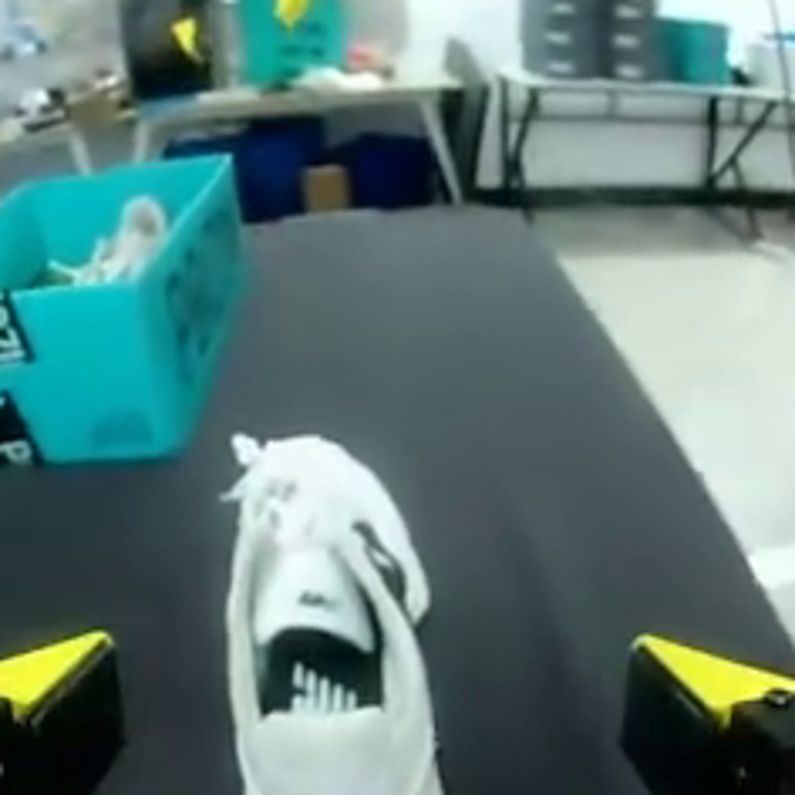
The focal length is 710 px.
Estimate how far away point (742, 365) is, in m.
2.036
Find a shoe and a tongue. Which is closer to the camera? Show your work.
Shoe: at (348, 732), depth ≈ 22.9 cm
Tongue: at (308, 591), depth ≈ 32.5 cm
Depths: 22.9 < 32.5
Closer to the camera: shoe
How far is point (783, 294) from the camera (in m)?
2.486
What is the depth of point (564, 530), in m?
0.464
